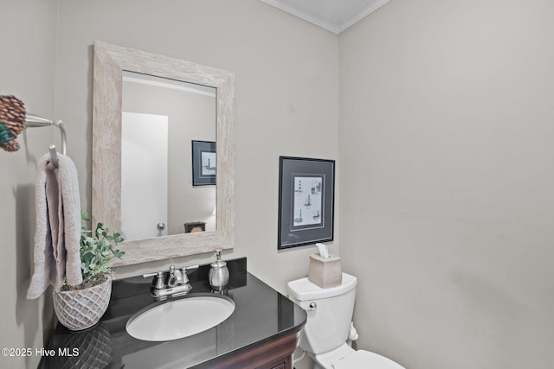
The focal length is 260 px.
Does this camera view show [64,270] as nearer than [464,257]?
Yes

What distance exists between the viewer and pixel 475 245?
3.98 feet

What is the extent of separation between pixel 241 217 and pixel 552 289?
1363 mm

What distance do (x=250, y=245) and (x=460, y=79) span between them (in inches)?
54.0

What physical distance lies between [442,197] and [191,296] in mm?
1304

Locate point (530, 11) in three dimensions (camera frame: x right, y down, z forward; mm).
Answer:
(1011, -692, 1055)

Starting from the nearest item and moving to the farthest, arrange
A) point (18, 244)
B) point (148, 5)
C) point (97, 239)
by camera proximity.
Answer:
point (18, 244)
point (97, 239)
point (148, 5)

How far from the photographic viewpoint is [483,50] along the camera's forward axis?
1188 millimetres

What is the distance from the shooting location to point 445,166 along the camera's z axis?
1.32 m

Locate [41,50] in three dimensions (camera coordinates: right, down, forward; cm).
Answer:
(-75, -43, 84)

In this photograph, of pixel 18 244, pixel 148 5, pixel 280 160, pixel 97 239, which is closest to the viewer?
pixel 18 244

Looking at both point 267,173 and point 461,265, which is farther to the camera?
point 267,173

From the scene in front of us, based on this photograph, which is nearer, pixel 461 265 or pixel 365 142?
pixel 461 265

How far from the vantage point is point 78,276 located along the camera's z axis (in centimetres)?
71

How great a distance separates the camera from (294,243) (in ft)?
5.61

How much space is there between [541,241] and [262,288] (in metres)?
1.16

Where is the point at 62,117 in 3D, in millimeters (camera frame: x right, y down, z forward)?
(-872, -271, 1075)

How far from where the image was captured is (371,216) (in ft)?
5.55

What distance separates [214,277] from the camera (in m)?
1.26

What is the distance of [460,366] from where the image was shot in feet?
4.13

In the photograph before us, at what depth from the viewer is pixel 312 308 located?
4.84 feet

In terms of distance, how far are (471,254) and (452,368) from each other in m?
0.58

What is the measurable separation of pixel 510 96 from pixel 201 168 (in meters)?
1.42
